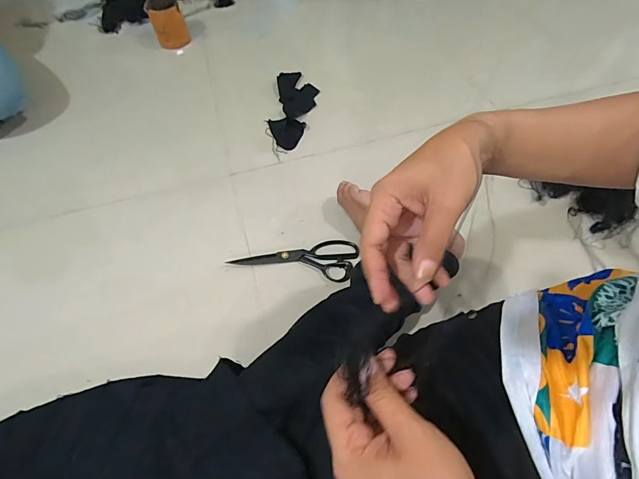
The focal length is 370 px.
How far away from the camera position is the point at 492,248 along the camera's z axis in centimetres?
63.8

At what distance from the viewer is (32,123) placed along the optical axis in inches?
32.59

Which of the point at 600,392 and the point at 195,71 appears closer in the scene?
the point at 600,392

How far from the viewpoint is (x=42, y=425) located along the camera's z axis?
499mm

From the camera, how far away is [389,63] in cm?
133.4

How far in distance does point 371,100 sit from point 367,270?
1309 millimetres

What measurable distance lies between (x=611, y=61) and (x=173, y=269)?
192.5cm

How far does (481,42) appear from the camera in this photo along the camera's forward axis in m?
1.314

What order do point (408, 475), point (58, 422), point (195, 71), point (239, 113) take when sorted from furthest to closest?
point (195, 71), point (239, 113), point (58, 422), point (408, 475)

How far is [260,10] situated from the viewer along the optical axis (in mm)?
1085

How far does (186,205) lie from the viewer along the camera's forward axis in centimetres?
72.6

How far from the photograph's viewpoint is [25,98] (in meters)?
0.810

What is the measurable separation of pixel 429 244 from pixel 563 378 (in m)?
0.179

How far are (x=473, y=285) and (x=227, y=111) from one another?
0.652 m

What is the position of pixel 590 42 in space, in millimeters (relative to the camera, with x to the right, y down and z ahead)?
(1053, -766, 1420)

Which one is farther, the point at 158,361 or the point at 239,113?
the point at 239,113

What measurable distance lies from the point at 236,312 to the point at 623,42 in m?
1.868

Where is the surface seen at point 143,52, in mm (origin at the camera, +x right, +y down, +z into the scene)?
(-447, -475, 932)

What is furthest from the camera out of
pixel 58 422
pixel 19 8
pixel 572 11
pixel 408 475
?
pixel 572 11

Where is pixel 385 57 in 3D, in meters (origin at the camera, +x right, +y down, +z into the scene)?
(0.235, -0.653, 1.310)

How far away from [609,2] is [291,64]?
1137mm

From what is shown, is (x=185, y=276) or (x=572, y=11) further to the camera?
(x=572, y=11)

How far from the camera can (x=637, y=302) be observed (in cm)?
29.2
